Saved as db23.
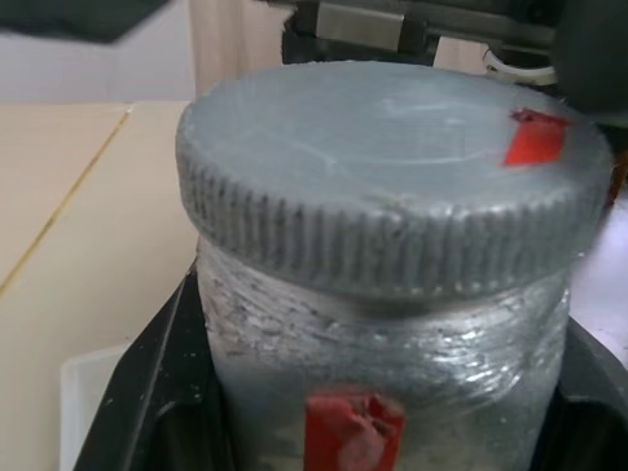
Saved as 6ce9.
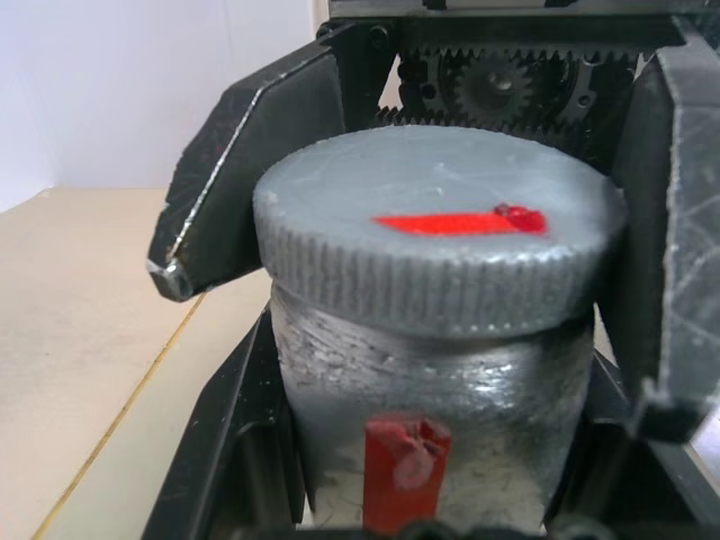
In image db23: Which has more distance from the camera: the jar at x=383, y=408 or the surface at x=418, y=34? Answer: the surface at x=418, y=34
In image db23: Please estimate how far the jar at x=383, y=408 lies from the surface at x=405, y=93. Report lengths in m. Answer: ~0.04 m
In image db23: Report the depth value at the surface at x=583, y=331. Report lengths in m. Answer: Roughly 0.07 m.
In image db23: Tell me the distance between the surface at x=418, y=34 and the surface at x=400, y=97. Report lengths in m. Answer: Straight line: 0.04 m.
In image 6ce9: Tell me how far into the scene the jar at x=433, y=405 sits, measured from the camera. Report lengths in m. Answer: Depth: 0.05 m.
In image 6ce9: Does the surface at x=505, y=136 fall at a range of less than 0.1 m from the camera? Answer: Yes.
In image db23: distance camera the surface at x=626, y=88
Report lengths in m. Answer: Somewhere near 0.06 m.
